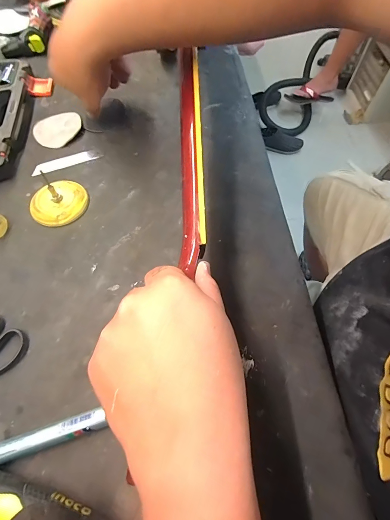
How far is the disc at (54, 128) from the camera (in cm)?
43.5
